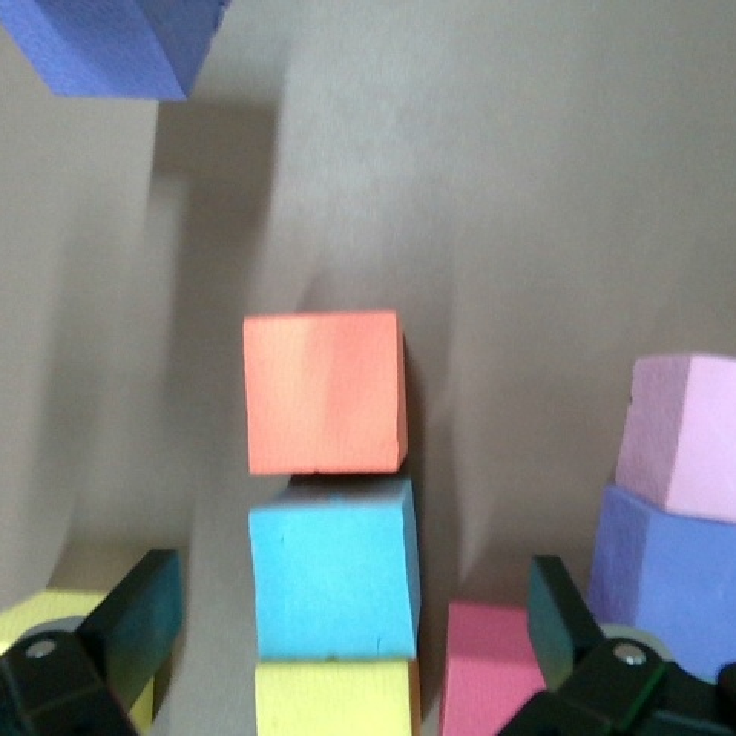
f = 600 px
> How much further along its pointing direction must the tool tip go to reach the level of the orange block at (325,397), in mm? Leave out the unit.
66
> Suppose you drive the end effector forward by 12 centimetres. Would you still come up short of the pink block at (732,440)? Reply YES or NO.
NO
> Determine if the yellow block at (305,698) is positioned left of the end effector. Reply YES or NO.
YES
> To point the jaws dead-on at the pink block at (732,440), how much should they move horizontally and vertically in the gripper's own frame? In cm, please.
13.4 to the right, then 3.3 up
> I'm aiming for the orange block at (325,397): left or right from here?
left
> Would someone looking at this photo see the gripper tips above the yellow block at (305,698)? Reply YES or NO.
YES
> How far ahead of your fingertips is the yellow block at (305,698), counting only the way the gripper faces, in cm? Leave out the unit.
5.4
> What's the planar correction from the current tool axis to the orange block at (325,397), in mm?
16 to the left, then 48 up
